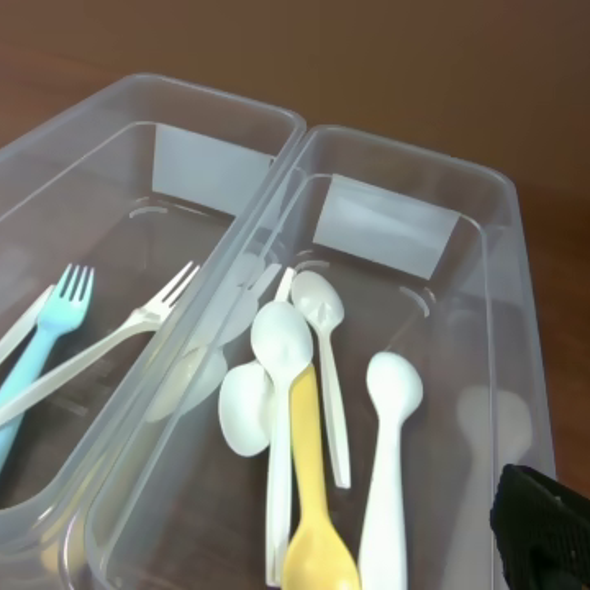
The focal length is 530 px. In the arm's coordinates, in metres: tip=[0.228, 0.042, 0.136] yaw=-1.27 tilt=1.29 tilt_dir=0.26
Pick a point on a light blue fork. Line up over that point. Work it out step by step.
Light blue fork: pixel (64, 310)
Spot straight below the gripper: below the picture
Gap right in the picture ≈ -0.083 m
Gap up in the picture ≈ 0.180 m
Picture right, in the arm's axes = (cos(yaw), sin(yaw)) = (cos(-1.27), sin(-1.27)) = (0.296, -0.955)
Picture up, in the arm's axes = (-sin(yaw), cos(yaw)) = (0.955, 0.296)
Move = gap right * picture right + gap up * picture up = -0.083 * (0.296, -0.955) + 0.180 * (0.955, 0.296) = (0.147, 0.133) m
New position = tip + move = (0.228, 0.042) + (0.147, 0.133) = (0.375, 0.175) m
Length of the move = sqrt(0.147^2 + 0.133^2) = 0.198 m
Already lined up (within 0.02 m)? 0.198 >= 0.02, so no
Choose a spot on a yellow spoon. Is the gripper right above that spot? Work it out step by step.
Yellow spoon: pixel (318, 562)
Spot straight below the gripper: below the picture
Gap right in the picture ≈ 0.055 m
Gap up in the picture ≈ 0.044 m
Picture right, in the arm's axes = (cos(yaw), sin(yaw)) = (cos(-1.27), sin(-1.27)) = (0.296, -0.955)
Picture up, in the arm's axes = (-sin(yaw), cos(yaw)) = (0.955, 0.296)
Move = gap right * picture right + gap up * picture up = 0.055 * (0.296, -0.955) + 0.044 * (0.955, 0.296) = (0.058, -0.040) m
New position = tip + move = (0.228, 0.042) + (0.058, -0.040) = (0.286, 0.002) m
Length of the move = sqrt(0.058^2 + (-0.040)^2) = 0.070 m
Lined up (within 0.02 m)? 0.070 >= 0.02, so no
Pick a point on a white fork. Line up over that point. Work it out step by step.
White fork: pixel (148, 317)
Spot straight below the gripper: below the picture
Gap right in the picture ≈ -0.034 m
Gap up in the picture ≈ 0.183 m
Picture right, in the arm's axes = (cos(yaw), sin(yaw)) = (cos(-1.27), sin(-1.27)) = (0.296, -0.955)
Picture up, in the arm's axes = (-sin(yaw), cos(yaw)) = (0.955, 0.296)
Move = gap right * picture right + gap up * picture up = -0.034 * (0.296, -0.955) + 0.183 * (0.955, 0.296) = (0.165, 0.087) m
New position = tip + move = (0.228, 0.042) + (0.165, 0.087) = (0.393, 0.129) m
Length of the move = sqrt(0.165^2 + 0.087^2) = 0.187 m
Already lined up (within 0.02 m)? 0.187 >= 0.02, so no
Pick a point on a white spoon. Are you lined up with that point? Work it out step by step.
White spoon: pixel (395, 384)
Spot straight below the gripper: below the picture
Gap right in the picture ≈ 0.111 m
Gap up in the picture ≈ 0.146 m
Picture right, in the arm's axes = (cos(yaw), sin(yaw)) = (cos(-1.27), sin(-1.27)) = (0.296, -0.955)
Picture up, in the arm's axes = (-sin(yaw), cos(yaw)) = (0.955, 0.296)
Move = gap right * picture right + gap up * picture up = 0.111 * (0.296, -0.955) + 0.146 * (0.955, 0.296) = (0.172, -0.063) m
New position = tip + move = (0.228, 0.042) + (0.172, -0.063) = (0.400, -0.021) m
Length of the move = sqrt(0.172^2 + (-0.063)^2) = 0.183 m
Lined up (within 0.02 m)? 0.183 >= 0.02, so no
